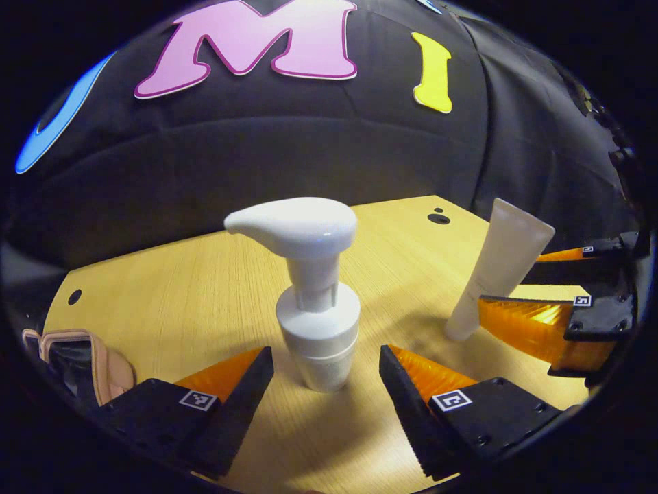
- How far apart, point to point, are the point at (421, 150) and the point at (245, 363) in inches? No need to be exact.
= 24
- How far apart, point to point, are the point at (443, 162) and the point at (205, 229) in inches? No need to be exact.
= 26
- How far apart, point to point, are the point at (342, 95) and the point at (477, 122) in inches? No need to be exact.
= 20
